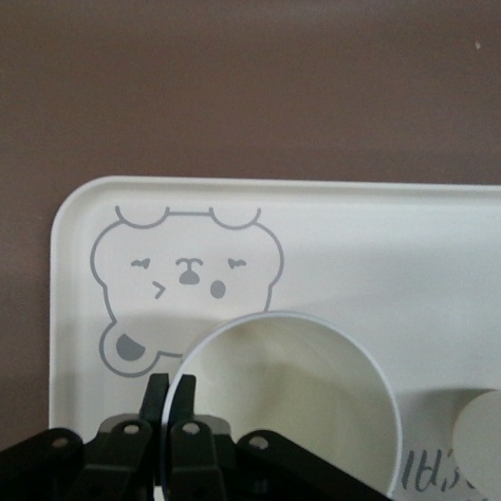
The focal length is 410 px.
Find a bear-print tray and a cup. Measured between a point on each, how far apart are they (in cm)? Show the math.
Bear-print tray: pixel (418, 268), depth: about 23.3 cm
Cup: pixel (281, 372), depth: about 21.2 cm
Offset in the image plane: about 9.8 cm
Depth offset = 23.3 - 21.2 = 2.1 cm
Total distance = sqrt(offset in the image plane^2 + depth offset^2) = sqrt(9.8^2 + 2.1^2) = 10.0 cm
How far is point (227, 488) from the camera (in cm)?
10.8
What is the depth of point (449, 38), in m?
0.24
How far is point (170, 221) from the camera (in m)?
0.22
